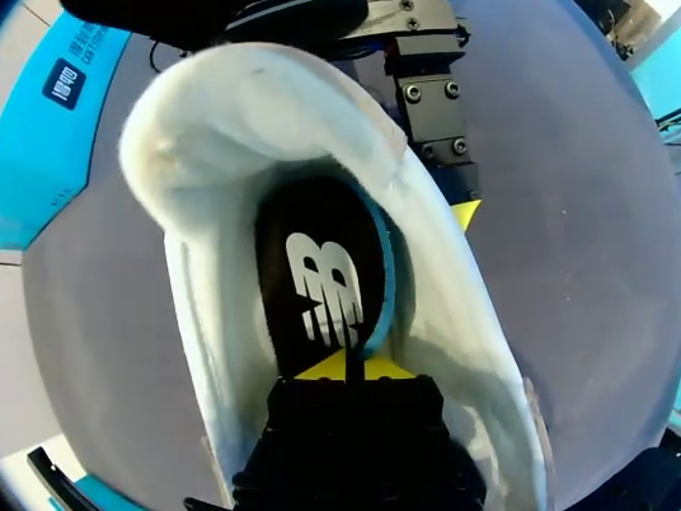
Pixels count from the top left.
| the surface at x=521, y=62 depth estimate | 13.5 cm |
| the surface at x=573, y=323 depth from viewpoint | 12.5 cm |
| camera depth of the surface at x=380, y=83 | 14.7 cm |
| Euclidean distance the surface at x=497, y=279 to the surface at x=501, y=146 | 8.2 cm |
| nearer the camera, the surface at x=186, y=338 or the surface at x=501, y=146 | The surface at x=186, y=338 |
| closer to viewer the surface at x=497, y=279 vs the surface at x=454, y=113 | The surface at x=454, y=113 |
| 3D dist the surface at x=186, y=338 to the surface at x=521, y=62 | 26.5 cm |
